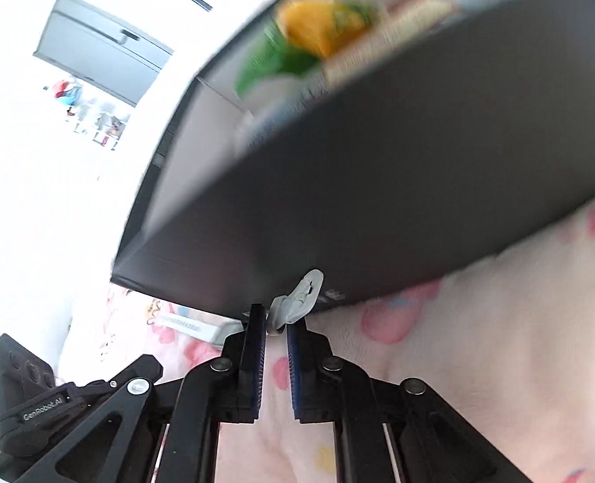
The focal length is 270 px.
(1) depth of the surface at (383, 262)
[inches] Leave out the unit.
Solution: 4.4
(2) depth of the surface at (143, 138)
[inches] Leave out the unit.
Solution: 27.4
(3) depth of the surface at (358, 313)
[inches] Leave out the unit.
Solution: 5.7
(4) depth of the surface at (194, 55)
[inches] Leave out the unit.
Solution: 27.0
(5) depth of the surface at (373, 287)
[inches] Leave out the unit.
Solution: 5.2
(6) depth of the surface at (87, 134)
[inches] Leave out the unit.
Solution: 74.6
